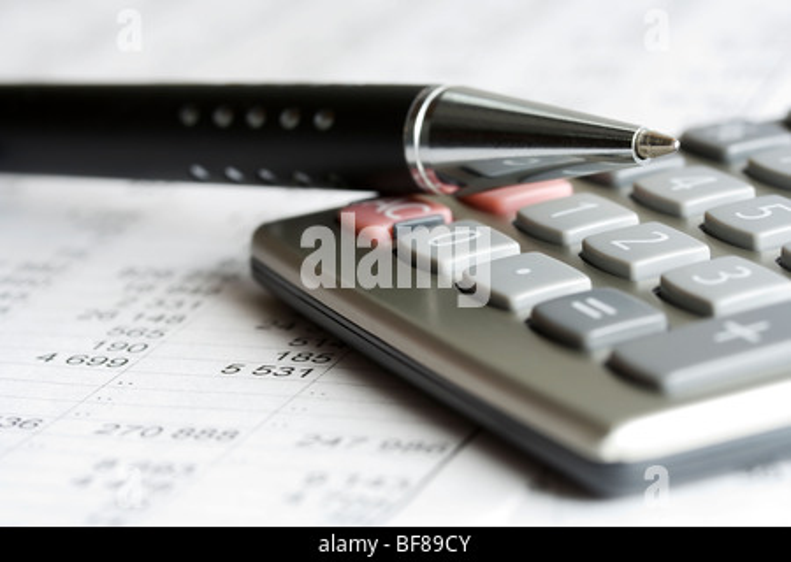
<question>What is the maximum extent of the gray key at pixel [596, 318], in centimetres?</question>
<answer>1.1 cm</answer>
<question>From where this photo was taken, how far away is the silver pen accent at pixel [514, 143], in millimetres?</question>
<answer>185 mm</answer>
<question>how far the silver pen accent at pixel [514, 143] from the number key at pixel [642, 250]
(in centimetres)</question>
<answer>1.7 cm</answer>
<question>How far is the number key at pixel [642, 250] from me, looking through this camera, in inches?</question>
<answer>6.9 in</answer>
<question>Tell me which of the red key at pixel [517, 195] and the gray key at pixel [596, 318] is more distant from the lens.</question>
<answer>the red key</answer>
